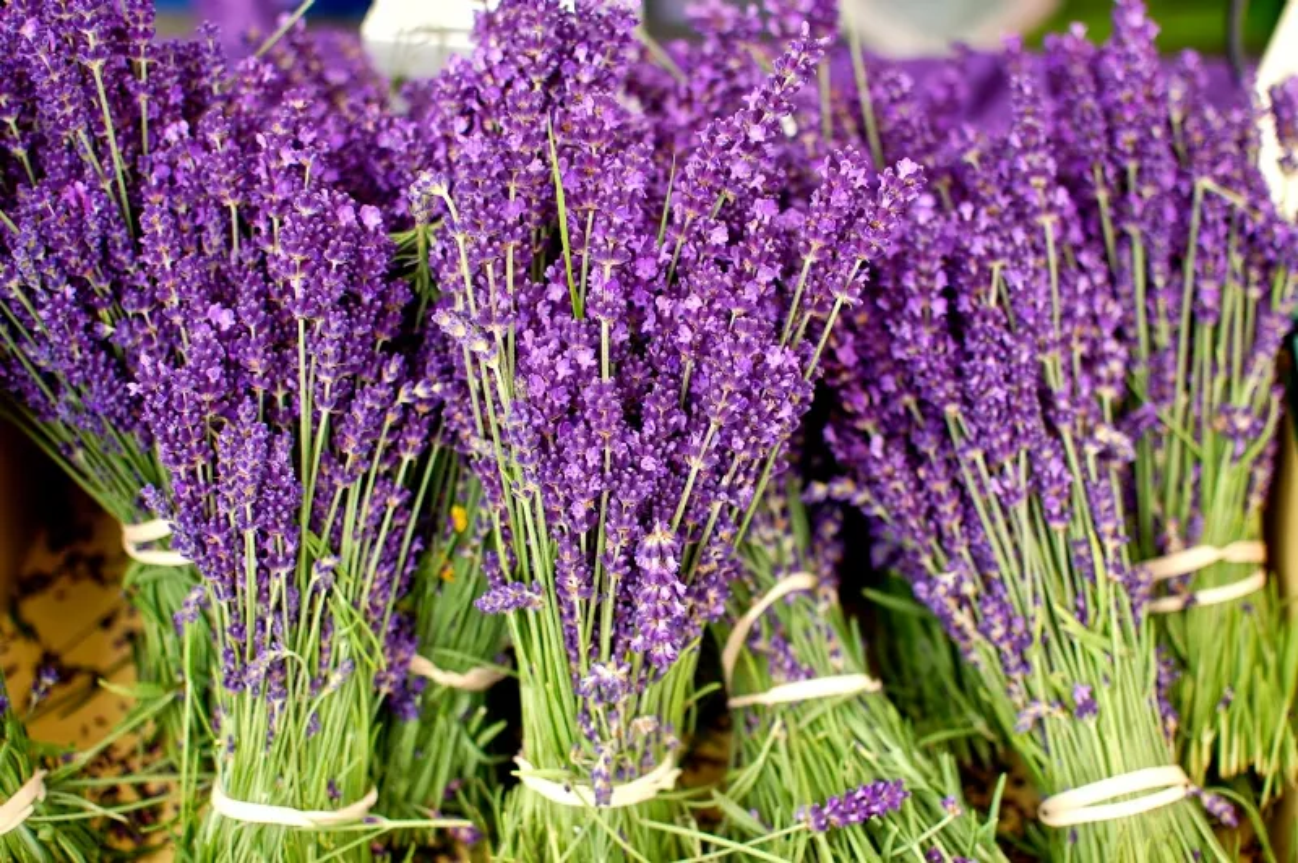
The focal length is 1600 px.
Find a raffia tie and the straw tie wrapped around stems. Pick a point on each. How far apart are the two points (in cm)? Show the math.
Raffia tie: pixel (588, 792), depth ≈ 46.6 cm
Straw tie wrapped around stems: pixel (786, 688), depth ≈ 50.4 cm
Offset across the image ≈ 6.6 cm
Depth offset = 50.4 - 46.6 = 3.8 cm
Total distance = √(offset across the image² + depth offset²) = √(6.6² + 3.8²) = 7.6 cm
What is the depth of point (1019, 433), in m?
0.495
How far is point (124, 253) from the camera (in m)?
0.462
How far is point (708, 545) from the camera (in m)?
0.456
